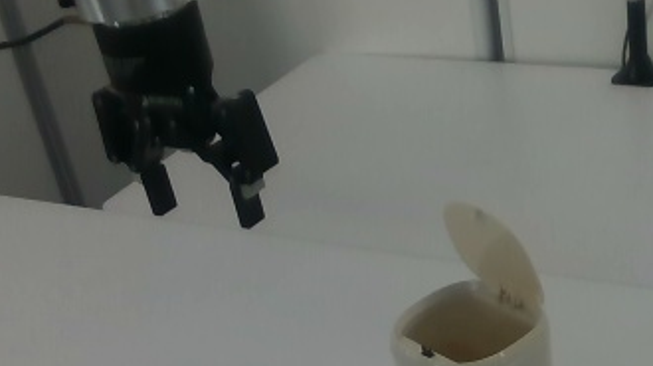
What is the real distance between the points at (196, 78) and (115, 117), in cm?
9.7
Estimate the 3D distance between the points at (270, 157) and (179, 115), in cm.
7.2
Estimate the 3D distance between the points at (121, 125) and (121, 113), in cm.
1.3
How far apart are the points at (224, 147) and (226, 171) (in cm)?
1.8
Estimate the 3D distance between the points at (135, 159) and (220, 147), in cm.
8.8
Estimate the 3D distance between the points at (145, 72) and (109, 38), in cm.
3.2
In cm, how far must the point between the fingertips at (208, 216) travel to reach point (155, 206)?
4.6
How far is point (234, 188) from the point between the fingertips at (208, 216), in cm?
6.0
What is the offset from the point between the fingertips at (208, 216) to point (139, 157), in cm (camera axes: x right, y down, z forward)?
-5.0, -4.4, -1.5
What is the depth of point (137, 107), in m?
0.895
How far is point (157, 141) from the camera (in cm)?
90.4
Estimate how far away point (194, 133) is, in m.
0.873
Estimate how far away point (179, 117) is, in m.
0.872
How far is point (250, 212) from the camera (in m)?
0.900
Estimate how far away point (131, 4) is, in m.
0.807
